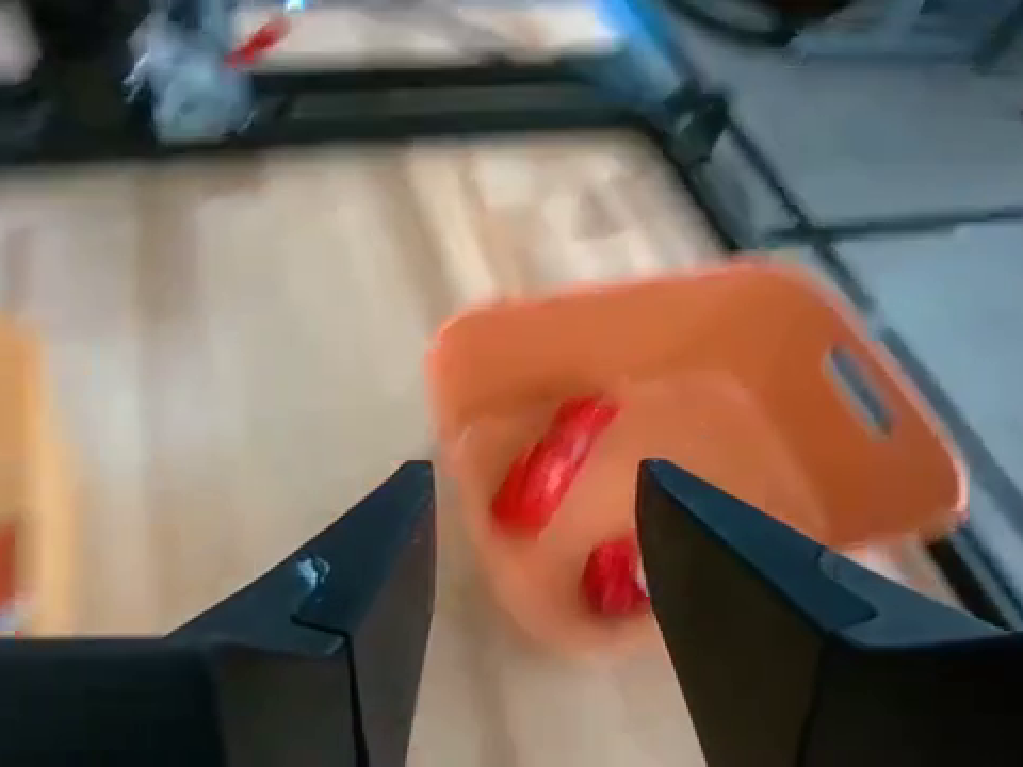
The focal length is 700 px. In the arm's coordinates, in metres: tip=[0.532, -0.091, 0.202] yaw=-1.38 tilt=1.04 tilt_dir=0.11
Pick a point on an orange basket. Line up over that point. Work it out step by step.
Orange basket: at (706, 427)
Spot straight below the gripper: (450, 749)
Offset right in the picture ≈ 0.128 m
Offset up in the picture ≈ 0.153 m
Picture right, in the arm's axes = (cos(yaw), sin(yaw)) = (cos(-1.38), sin(-1.38)) = (0.190, -0.982)
Picture up, in the arm's axes = (-sin(yaw), cos(yaw)) = (0.982, 0.190)
Move = offset right × picture right + offset up × picture up = 0.128 × (0.190, -0.982) + 0.153 × (0.982, 0.190) = (0.175, -0.097) m
Goal = tip + move = (0.532, -0.091) + (0.175, -0.097) = (0.707, -0.188) m
Distance to move = √(0.175² + (-0.097)²) = 0.200 m
Lined up before moving (within 0.02 m)? 0.200 ≥ 0.02, so no
